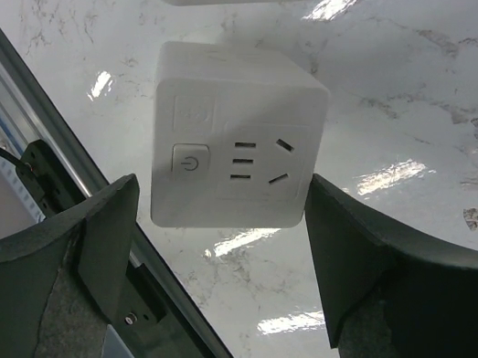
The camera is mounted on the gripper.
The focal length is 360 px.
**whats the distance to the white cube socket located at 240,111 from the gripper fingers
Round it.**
Distance is 4 centimeters.

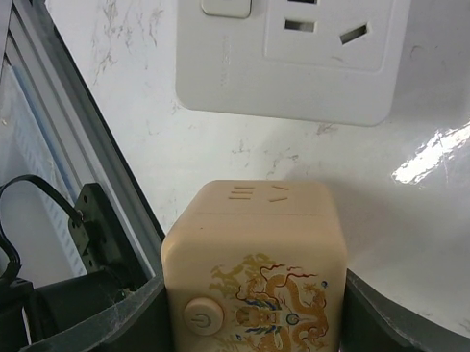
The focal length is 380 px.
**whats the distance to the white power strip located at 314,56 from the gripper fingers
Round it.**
Distance is 8 centimeters.

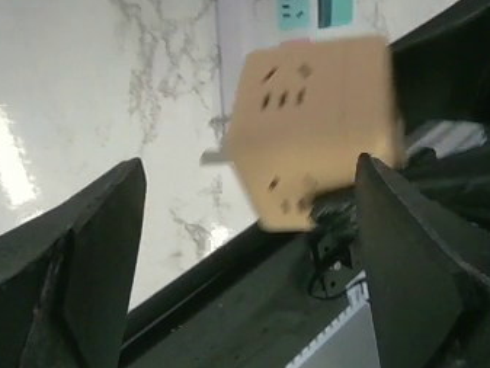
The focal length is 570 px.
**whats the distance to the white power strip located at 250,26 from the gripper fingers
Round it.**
Distance is 25 centimeters.

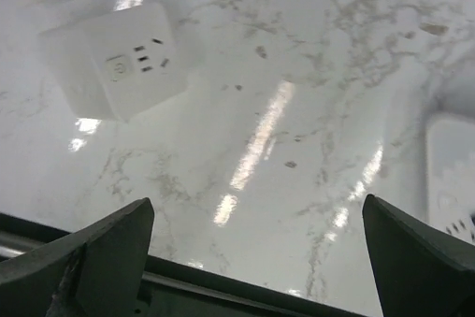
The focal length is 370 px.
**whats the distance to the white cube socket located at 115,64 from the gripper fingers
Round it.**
Distance is 13 centimeters.

